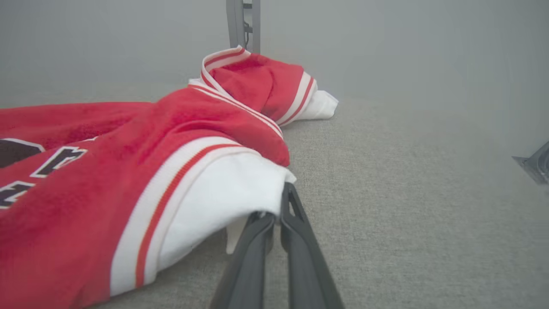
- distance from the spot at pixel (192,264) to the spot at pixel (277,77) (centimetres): 17
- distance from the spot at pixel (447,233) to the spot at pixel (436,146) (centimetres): 12
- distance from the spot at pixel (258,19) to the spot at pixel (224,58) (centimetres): 36
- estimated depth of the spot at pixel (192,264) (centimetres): 12
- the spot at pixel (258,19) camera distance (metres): 0.48
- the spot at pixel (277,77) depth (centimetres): 21
